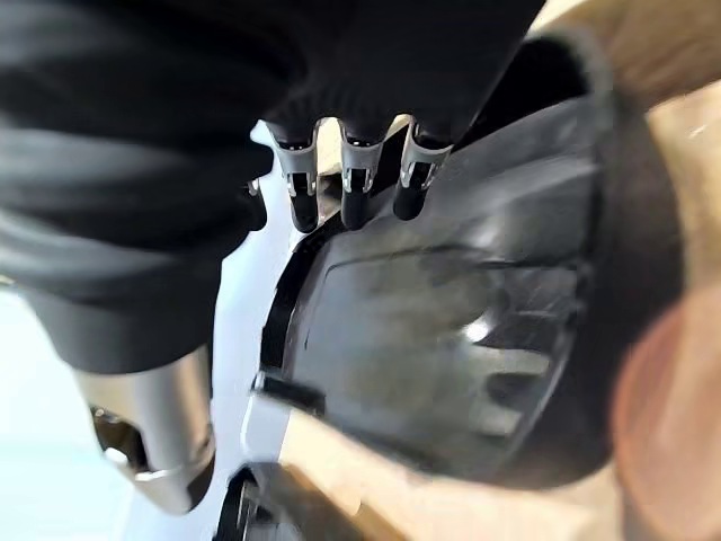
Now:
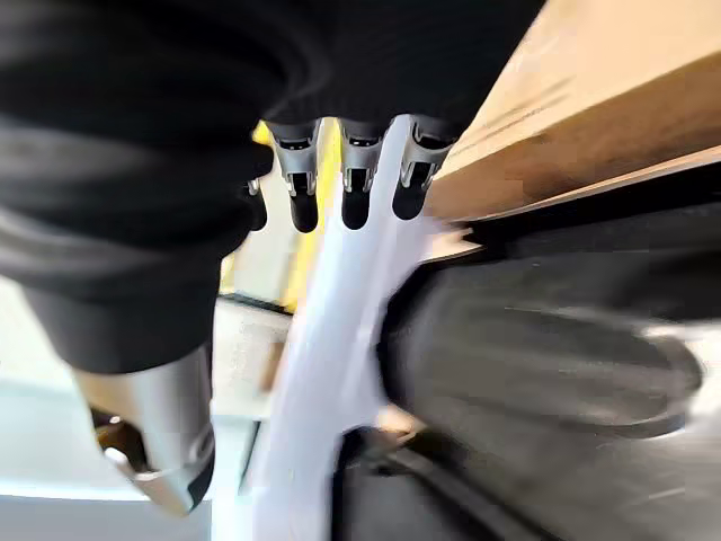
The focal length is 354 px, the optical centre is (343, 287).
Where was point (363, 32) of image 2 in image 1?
on the gripper
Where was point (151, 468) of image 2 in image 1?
on the gripper
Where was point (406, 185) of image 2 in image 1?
on the gripper
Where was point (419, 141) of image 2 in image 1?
on the gripper
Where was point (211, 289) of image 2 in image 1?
on the gripper
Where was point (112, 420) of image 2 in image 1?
on the gripper
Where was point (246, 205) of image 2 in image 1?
on the gripper
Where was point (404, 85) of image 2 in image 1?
on the gripper
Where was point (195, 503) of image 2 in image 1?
on the gripper
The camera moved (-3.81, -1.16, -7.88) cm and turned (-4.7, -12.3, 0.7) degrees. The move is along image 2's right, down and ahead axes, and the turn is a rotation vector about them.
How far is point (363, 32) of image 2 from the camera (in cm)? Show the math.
Match in image 1: it moves with the camera, so can't triangulate
Estimated depth ≈ 5.9 cm
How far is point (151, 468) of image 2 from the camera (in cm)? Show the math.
Match in image 1: it moves with the camera, so can't triangulate
Estimated depth ≈ 7.9 cm
